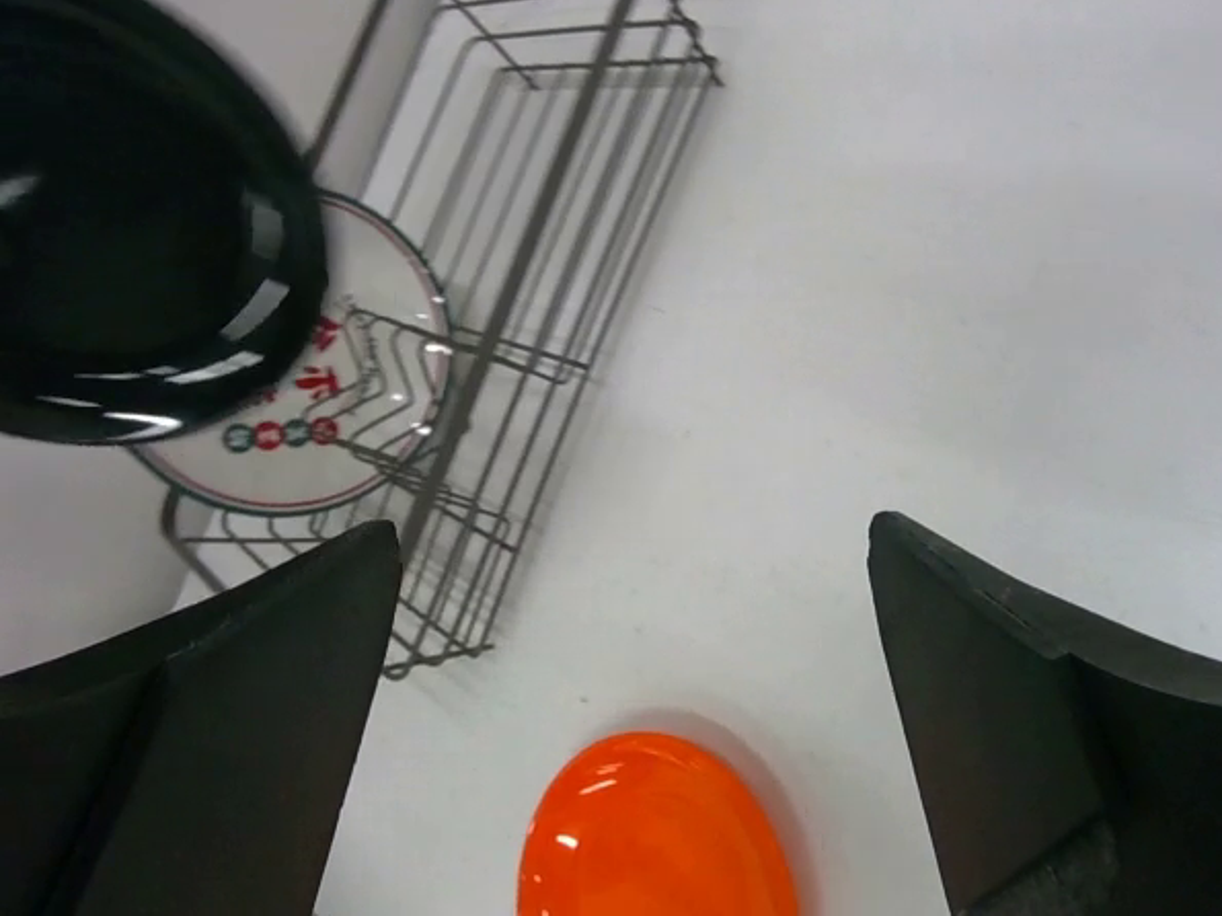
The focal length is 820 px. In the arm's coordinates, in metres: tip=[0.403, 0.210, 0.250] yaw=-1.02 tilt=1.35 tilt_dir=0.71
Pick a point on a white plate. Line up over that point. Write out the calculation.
White plate: at (362, 391)
Going straight down, the gripper lands at: (977, 667)
Offset right in the image ~ -0.338 m
Offset up in the image ~ 0.196 m
Image right, in the arm's axes = (cos(yaw), sin(yaw)) = (cos(-1.02), sin(-1.02)) = (0.523, -0.852)
Image up, in the arm's axes = (-sin(yaw), cos(yaw)) = (0.852, 0.523)
Move = offset right * image right + offset up * image up = -0.338 * (0.523, -0.852) + 0.196 * (0.852, 0.523) = (-0.010, 0.390) m
Goal = tip + move = (0.403, 0.210) + (-0.010, 0.390) = (0.393, 0.600) m
Distance to move = sqrt((-0.010)**2 + 0.390**2) = 0.390 m
Lined up before the move (within 0.02 m)? 0.390 >= 0.02, so no
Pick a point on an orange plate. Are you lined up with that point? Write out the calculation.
Orange plate: at (645, 828)
Going straight down, the gripper lands at: (977, 667)
Offset right in the image ~ -0.157 m
Offset up in the image ~ -0.057 m
Image right, in the arm's axes = (cos(yaw), sin(yaw)) = (cos(-1.02), sin(-1.02)) = (0.523, -0.852)
Image up, in the arm's axes = (-sin(yaw), cos(yaw)) = (0.852, 0.523)
Move = offset right * image right + offset up * image up = -0.157 * (0.523, -0.852) + (-0.057) * (0.852, 0.523) = (-0.131, 0.104) m
Goal = tip + move = (0.403, 0.210) + (-0.131, 0.104) = (0.272, 0.314) m
Distance to move = sqrt((-0.131)**2 + 0.104**2) = 0.167 m
Lined up (within 0.02 m)? 0.167 >= 0.02, so no
